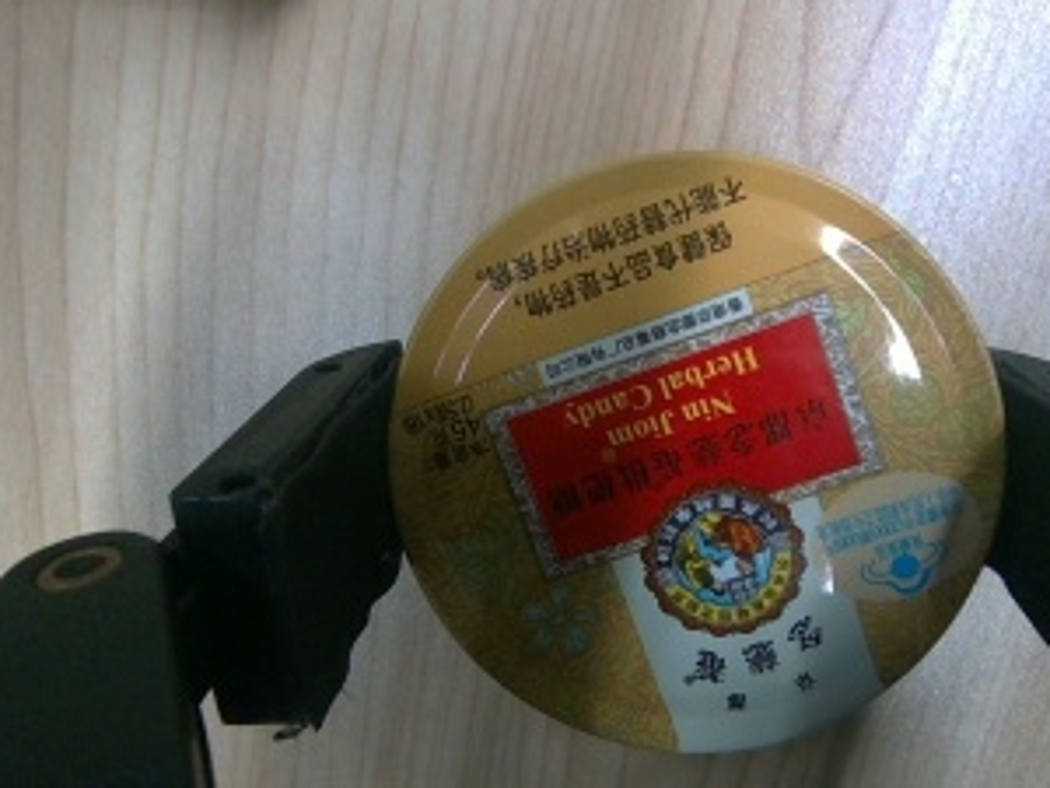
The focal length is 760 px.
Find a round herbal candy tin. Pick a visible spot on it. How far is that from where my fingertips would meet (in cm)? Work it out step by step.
Where the fingertips would meet: at (680, 381), depth ≈ 11.2 cm
Round herbal candy tin: at (698, 422), depth ≈ 7.9 cm
Ahead = object depth − fingertip depth = 7.9 − 11.2 = -3.3 cm
Right of the fingertips ≈ -0.1 cm
Down from the fingertips ≈ 0.4 cm
Distance = √(ahead² + right² + down²) = √((-3.3)² + (-0.1)² + 0.4²) = 3.3 cm
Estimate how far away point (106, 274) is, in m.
0.11
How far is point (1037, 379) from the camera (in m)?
0.08
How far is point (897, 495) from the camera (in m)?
0.07
